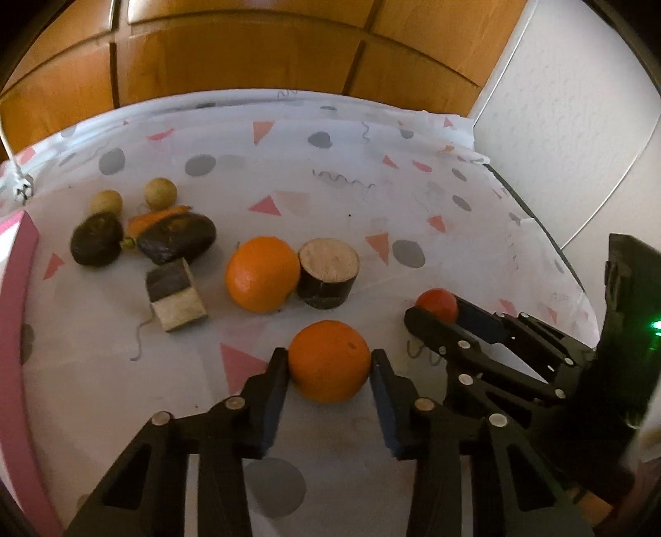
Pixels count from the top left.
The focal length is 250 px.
From the viewpoint of this photo, the point at (481,249) is 240 mm away.
From the point at (166,113) to the point at (505,128) it is 722 mm.
As for the point at (505,128) and the point at (166,113), the farther away is the point at (505,128).
Between the point at (248,325) and the point at (335,397), the distance is 61 mm.
